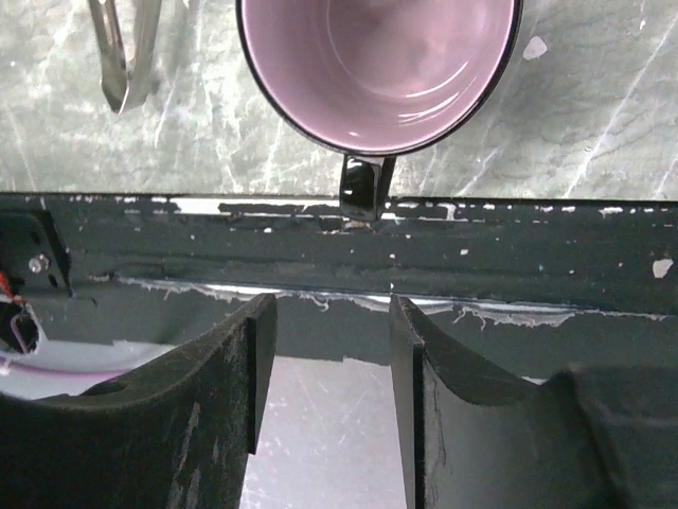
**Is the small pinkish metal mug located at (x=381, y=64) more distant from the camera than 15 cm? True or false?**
true

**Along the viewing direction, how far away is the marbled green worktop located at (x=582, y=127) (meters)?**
0.216 m

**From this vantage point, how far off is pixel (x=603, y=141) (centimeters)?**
21.6 cm

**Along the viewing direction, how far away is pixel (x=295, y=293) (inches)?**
11.8 in

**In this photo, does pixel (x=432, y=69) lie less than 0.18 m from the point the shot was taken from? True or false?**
false

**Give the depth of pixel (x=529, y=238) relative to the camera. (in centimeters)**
24.6 cm

